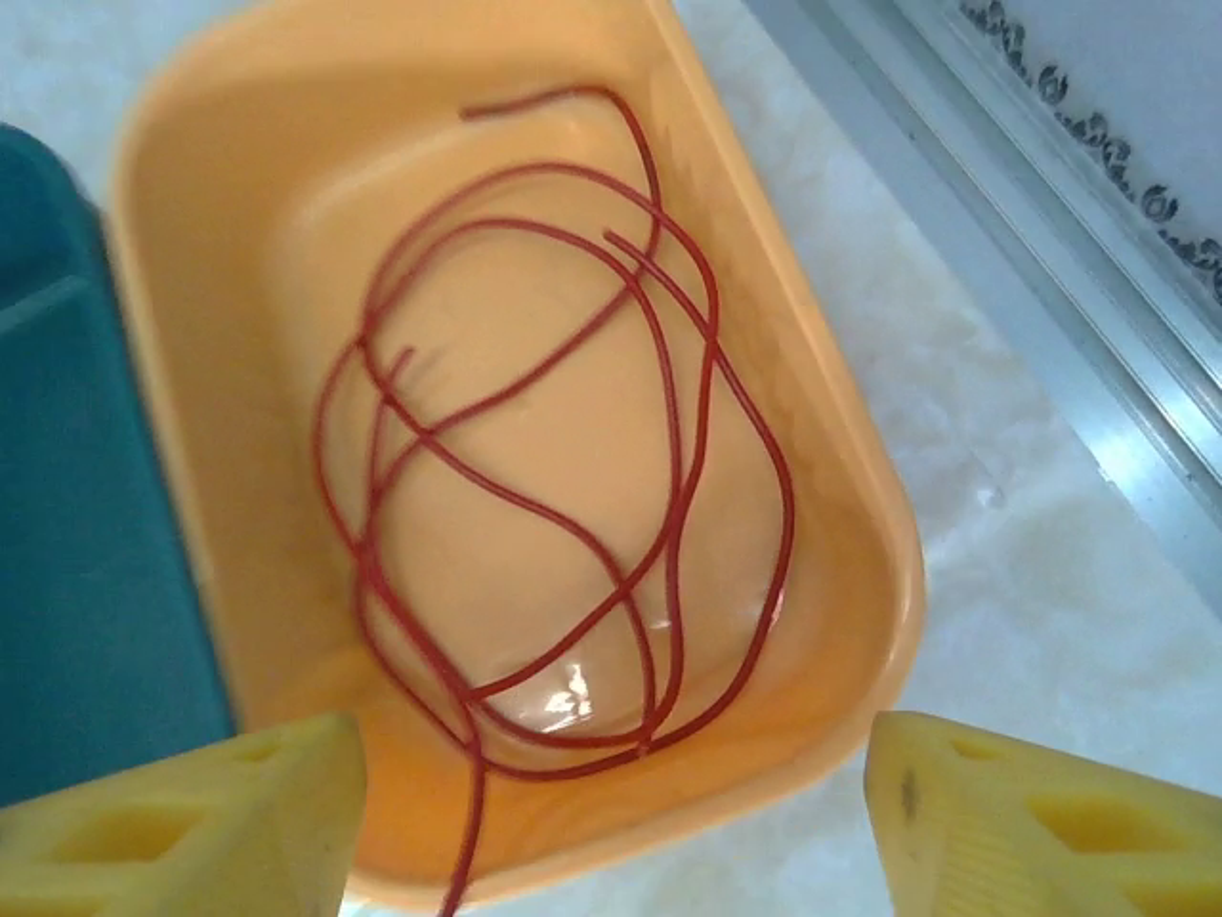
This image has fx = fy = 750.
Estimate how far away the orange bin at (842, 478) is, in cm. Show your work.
Physical size ~ 16.1 cm
Opposite edges: (186, 522), (814, 300)
Size in the image = sqrt((814 - 186)**2 + (522 - 300)**2) = 666 px
Depth = focal length * physical size / size in the image = 750 * 16.1 / 666 = 18.1 cm
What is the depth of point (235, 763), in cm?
7.6
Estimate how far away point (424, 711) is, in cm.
22.5
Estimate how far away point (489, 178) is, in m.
0.26
